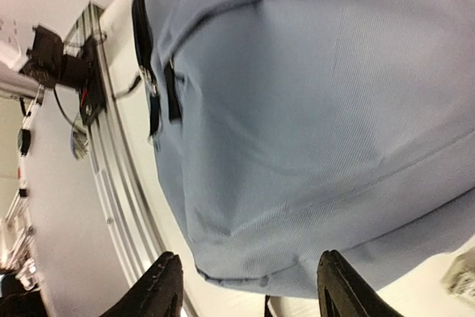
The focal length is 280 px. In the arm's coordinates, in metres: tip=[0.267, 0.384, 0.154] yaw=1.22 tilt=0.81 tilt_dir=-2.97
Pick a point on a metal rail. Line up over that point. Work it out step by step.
Metal rail: pixel (101, 131)
Spot straight below the gripper: (339, 214)
Offset right in the picture ≈ -0.371 m
Offset up in the picture ≈ 0.110 m
Picture right, in the arm's axes = (cos(yaw), sin(yaw)) = (cos(1.22), sin(1.22)) = (0.344, 0.939)
Picture up, in the arm's axes = (-sin(yaw), cos(yaw)) = (-0.939, 0.344)
Move = offset right × picture right + offset up × picture up = -0.371 × (0.344, 0.939) + 0.110 × (-0.939, 0.344) = (-0.231, -0.311) m
Target = tip + move = (0.267, 0.384) + (-0.231, -0.311) = (0.036, 0.073) m
Distance to move = √((-0.231)² + (-0.311)²) = 0.387 m
Lined up to begin with (within 0.02 m)? 0.387 ≥ 0.02, so no
